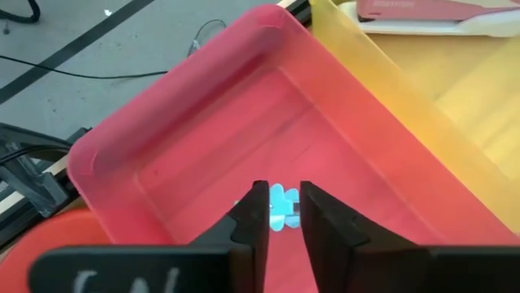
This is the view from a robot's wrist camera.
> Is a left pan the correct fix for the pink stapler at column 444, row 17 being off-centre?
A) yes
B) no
B)
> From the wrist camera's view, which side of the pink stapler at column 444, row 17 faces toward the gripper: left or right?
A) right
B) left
B)
